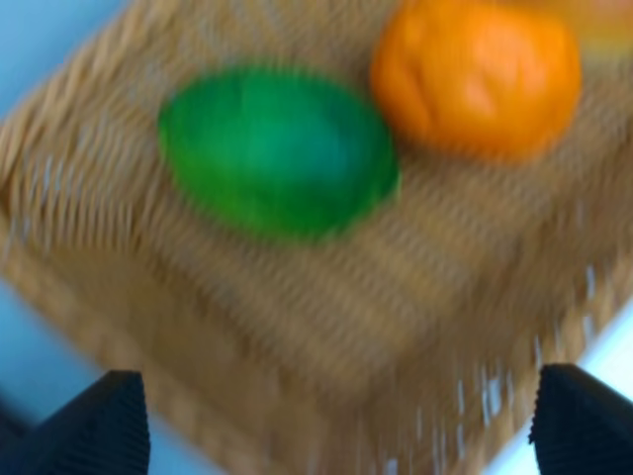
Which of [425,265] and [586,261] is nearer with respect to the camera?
[586,261]

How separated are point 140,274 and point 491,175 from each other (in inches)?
6.01

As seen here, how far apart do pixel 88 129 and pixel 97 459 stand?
140 mm

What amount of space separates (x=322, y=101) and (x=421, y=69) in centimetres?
4.2

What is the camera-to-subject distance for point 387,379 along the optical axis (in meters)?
0.239

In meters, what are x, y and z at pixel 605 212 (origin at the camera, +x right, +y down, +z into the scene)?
(0.105, -0.011, 0.225)

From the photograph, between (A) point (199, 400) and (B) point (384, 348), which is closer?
(A) point (199, 400)

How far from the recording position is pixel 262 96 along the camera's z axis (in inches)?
8.08

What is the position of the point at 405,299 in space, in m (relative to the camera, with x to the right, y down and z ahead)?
(0.035, 0.025, 0.252)

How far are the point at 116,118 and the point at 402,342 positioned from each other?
14.1cm

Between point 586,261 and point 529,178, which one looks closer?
point 586,261

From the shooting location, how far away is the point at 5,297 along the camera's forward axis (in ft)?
0.821

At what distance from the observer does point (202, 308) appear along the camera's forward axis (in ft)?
0.829

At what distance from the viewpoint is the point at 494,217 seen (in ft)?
0.840

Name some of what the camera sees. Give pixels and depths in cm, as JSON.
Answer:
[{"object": "green fruit", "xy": [277, 148], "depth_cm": 20.1}, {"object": "orange", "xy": [480, 74], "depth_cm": 17.1}]

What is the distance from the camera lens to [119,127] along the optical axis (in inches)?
8.71

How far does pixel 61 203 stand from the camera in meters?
0.220

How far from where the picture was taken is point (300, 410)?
235mm
